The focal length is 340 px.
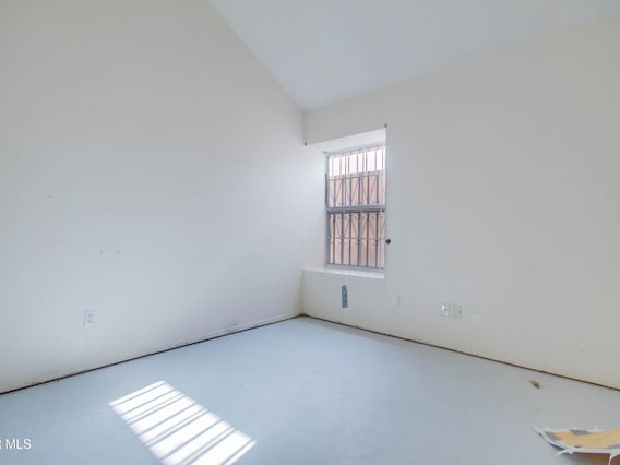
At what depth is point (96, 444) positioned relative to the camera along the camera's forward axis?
162 cm

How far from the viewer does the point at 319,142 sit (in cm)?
412

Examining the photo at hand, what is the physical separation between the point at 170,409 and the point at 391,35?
10.7ft

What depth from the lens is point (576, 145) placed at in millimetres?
2468

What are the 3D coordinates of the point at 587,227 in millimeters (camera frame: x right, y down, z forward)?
(1980, -35, 2433)

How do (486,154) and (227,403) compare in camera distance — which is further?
(486,154)

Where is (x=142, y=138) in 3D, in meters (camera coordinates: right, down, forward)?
(-1.38, -0.78, 2.76)

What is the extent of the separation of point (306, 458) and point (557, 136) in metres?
2.74

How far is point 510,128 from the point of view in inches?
108

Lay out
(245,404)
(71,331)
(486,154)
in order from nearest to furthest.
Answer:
(245,404), (71,331), (486,154)

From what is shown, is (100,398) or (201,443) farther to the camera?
(100,398)

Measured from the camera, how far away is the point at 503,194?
2.77 meters

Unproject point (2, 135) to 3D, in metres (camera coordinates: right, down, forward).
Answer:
(-1.95, -0.61, 2.11)

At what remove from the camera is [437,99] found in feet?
10.3

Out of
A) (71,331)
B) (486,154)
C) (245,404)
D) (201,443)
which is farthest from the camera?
(486,154)

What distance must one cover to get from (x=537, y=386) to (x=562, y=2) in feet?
8.70

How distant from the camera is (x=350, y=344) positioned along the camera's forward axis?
10.3ft

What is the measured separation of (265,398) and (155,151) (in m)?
2.14

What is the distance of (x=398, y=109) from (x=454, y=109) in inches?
21.7

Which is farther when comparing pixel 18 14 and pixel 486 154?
pixel 486 154

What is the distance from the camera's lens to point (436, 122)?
10.3 ft

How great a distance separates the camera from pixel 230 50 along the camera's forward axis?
342cm

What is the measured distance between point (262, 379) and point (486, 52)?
3.14 meters
